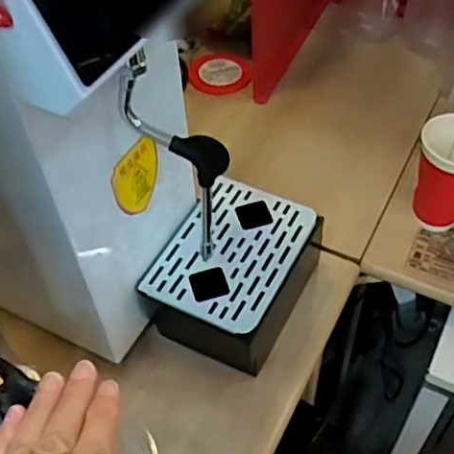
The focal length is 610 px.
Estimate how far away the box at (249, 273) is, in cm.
68.8
